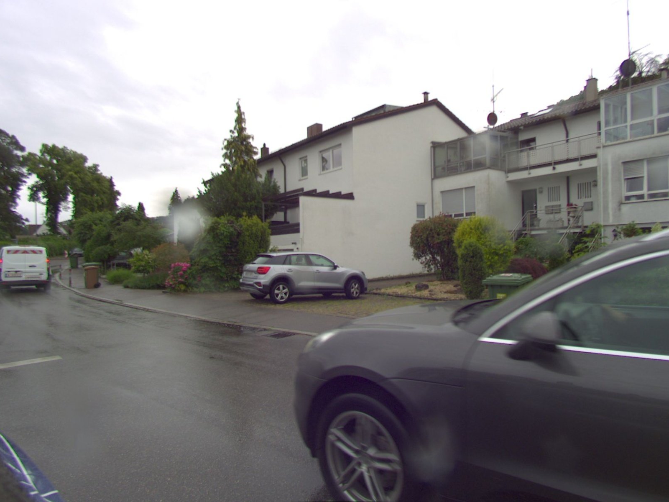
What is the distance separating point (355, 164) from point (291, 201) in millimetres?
4084

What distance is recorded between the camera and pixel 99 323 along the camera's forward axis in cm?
949

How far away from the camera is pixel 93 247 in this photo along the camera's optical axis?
31177 millimetres

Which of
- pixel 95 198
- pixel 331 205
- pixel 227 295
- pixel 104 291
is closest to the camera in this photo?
pixel 227 295

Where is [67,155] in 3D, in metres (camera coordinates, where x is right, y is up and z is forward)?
(-50.60, 17.61, 80.60)

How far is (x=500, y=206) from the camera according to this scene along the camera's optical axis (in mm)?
21559

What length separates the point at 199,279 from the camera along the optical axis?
15.5 m

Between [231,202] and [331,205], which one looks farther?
[231,202]

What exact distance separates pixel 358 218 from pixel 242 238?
6.51m

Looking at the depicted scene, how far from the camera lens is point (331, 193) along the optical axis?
71.3 ft

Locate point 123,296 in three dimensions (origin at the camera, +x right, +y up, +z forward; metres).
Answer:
(-7.62, -1.59, 15.32)

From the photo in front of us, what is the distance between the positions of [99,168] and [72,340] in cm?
8170

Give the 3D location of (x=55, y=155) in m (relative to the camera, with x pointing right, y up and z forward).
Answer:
(-52.46, 17.46, 80.12)

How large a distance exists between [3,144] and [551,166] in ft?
285

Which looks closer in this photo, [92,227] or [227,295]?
[227,295]

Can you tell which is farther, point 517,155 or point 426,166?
point 426,166

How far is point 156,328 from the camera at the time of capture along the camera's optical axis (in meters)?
18.1

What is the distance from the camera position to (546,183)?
2167 centimetres

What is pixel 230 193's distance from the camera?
2137 cm

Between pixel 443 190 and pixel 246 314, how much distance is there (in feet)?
53.2

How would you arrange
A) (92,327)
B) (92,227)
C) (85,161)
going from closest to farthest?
1. (92,327)
2. (92,227)
3. (85,161)

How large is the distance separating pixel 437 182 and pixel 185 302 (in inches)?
625

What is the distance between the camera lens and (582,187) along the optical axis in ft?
66.5
